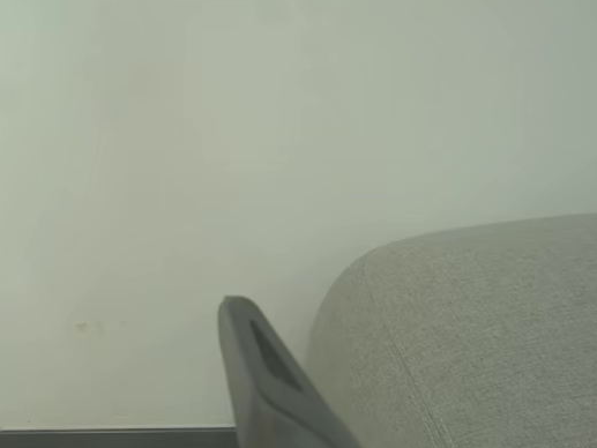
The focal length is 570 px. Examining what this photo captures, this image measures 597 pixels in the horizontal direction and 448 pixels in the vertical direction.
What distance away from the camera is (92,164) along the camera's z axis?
53.1 centimetres

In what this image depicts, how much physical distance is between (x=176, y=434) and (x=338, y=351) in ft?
1.076

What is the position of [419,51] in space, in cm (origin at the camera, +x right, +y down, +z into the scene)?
(9.3, -13.9, 52.9)

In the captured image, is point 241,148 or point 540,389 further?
point 241,148

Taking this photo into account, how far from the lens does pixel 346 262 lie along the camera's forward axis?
603 mm

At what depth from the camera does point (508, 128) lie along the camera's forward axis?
1.853 ft

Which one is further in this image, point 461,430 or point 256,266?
point 256,266

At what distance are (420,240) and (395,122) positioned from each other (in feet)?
0.358

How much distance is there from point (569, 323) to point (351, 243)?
249 millimetres

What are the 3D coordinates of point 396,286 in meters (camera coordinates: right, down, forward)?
(0.070, 0.047, 0.450)

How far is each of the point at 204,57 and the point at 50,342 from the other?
0.355 m

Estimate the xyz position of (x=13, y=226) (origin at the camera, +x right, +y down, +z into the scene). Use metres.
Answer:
(-0.290, -0.003, 0.545)

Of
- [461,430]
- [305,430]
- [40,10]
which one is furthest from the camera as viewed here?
[40,10]

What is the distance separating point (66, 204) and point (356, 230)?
0.286 metres

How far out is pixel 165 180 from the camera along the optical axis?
54.7 centimetres

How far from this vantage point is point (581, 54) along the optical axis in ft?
1.790

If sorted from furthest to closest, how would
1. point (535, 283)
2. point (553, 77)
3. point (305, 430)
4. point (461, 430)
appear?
1. point (553, 77)
2. point (535, 283)
3. point (461, 430)
4. point (305, 430)

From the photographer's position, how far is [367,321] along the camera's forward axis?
437 mm

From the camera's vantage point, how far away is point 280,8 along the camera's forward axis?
50.2 cm

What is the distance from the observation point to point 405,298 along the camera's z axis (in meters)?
0.432

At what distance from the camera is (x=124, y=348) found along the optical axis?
2.025ft

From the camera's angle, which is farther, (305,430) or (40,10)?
(40,10)

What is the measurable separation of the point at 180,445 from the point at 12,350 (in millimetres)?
244
